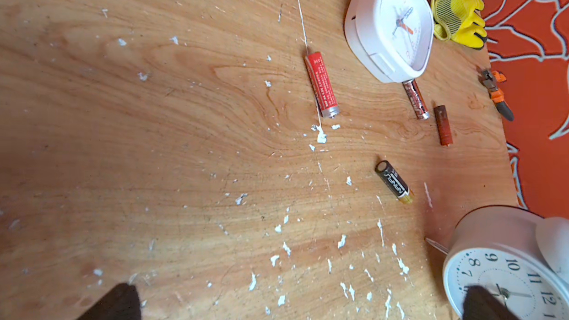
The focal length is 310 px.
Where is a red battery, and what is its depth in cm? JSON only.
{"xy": [329, 110], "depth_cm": 23.8}
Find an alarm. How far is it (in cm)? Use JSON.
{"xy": [387, 22], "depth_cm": 28.4}
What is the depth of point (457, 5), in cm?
48.1
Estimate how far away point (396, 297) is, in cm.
26.8
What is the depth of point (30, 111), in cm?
12.3
